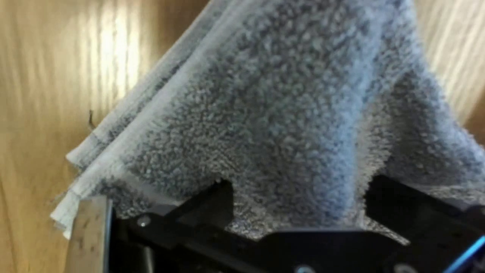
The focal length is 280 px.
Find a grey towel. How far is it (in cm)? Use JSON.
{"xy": [288, 104], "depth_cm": 10.0}
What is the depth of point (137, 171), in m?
0.12
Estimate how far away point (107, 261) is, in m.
0.08
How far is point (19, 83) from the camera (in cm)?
11.7
